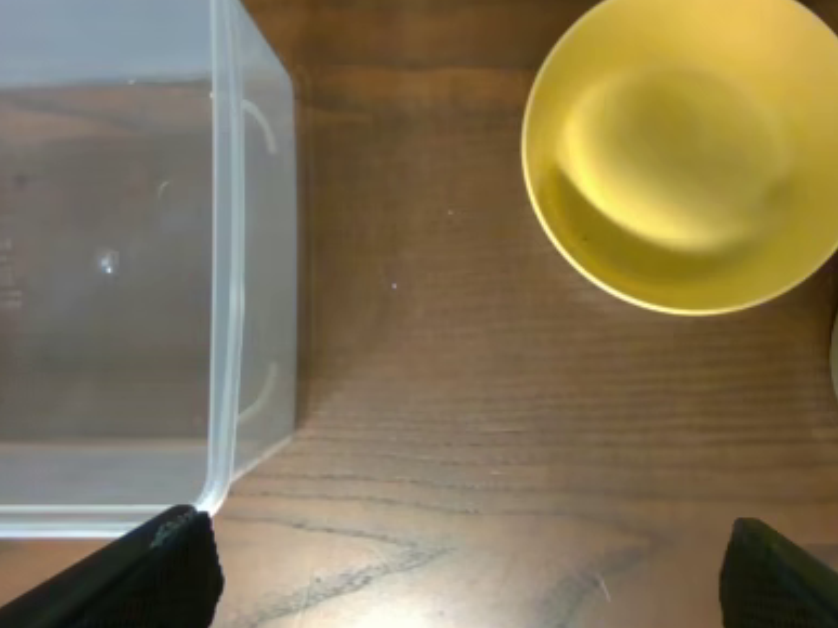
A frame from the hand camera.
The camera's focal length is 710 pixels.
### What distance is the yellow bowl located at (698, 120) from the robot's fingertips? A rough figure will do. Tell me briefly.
Approximately 24 centimetres.

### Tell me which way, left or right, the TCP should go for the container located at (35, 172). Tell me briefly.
Left!

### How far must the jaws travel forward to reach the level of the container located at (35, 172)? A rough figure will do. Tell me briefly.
24 centimetres more.

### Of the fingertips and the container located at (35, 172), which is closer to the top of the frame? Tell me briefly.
The container located at (35, 172) is closer to the top edge than the fingertips.

